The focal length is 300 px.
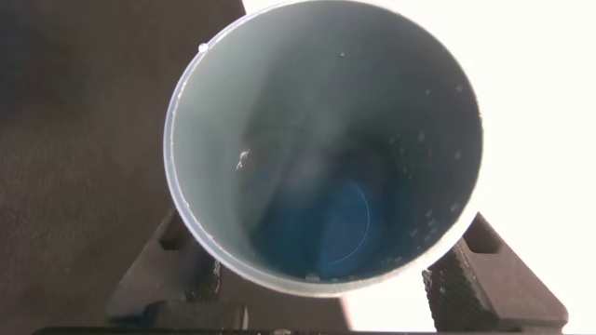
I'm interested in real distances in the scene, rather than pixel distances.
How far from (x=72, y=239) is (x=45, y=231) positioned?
0.060 ft

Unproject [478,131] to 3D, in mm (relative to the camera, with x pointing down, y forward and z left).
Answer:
(-9, 71, -43)

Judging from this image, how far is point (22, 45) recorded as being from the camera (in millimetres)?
194

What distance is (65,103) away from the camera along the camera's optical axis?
8.43 inches

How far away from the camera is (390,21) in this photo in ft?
0.27

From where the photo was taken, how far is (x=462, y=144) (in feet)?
0.26

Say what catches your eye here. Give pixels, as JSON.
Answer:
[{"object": "teal cup", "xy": [324, 144]}]

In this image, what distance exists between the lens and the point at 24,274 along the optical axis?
0.666ft

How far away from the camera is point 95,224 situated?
23.5cm

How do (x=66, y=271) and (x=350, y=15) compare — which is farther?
(x=66, y=271)

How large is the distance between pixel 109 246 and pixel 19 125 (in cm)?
10.7

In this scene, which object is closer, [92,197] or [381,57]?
[381,57]

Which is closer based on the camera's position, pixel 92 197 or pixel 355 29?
pixel 355 29

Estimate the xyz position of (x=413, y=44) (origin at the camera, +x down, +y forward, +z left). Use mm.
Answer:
(-35, 82, -32)

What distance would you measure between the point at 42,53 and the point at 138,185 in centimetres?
11.4

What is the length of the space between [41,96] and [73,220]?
9.0 cm

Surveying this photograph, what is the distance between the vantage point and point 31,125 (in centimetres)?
20.0

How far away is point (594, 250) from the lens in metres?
0.31
